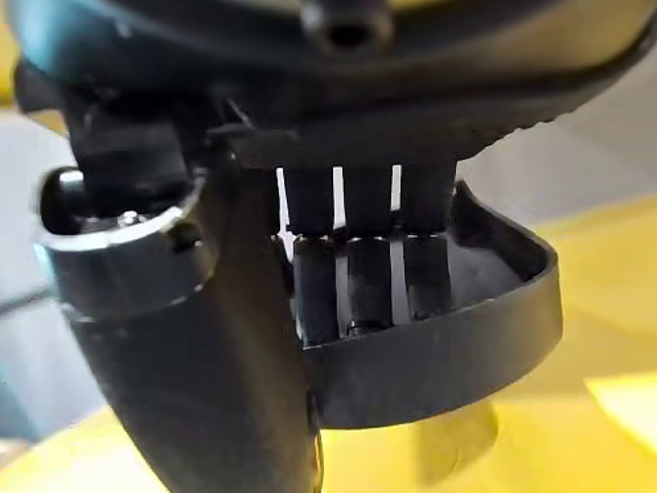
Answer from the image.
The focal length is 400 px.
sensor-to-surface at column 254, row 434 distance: 6.5 cm
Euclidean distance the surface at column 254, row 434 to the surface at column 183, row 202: 3.9 cm
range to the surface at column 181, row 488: 6.7 cm
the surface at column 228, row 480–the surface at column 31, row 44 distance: 7.1 cm
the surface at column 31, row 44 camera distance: 5.2 cm
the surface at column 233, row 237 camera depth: 5.8 cm
